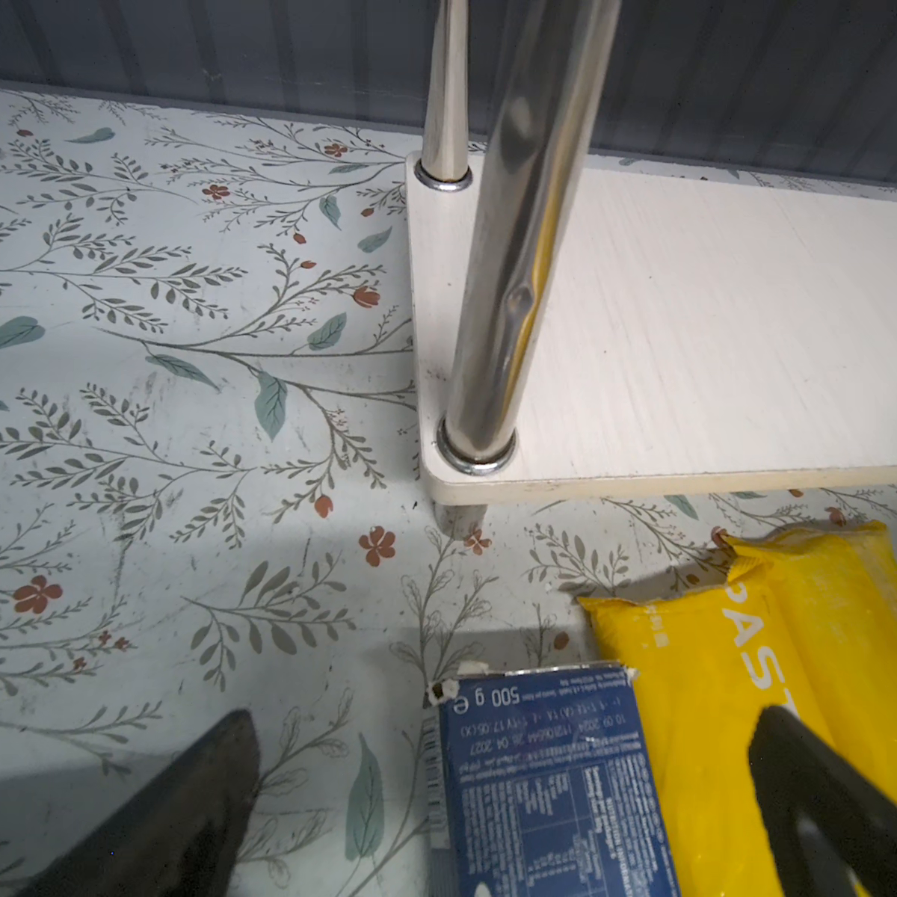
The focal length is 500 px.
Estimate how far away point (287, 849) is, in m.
0.169
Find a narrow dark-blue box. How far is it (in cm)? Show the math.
Position in the image: (546, 820)
Endpoints: (428, 789), (653, 779)
Apparent span = √((653 − 428)² + (789 − 779)²) = 225 px
Actual span ≈ 7.5 cm
Depth = focal length × actual span ÷ apparent span = 500 × 7.5 ÷ 225 = 16.7 cm
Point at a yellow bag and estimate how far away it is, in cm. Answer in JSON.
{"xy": [815, 633], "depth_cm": 21.4}
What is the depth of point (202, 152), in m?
0.344
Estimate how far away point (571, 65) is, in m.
0.084
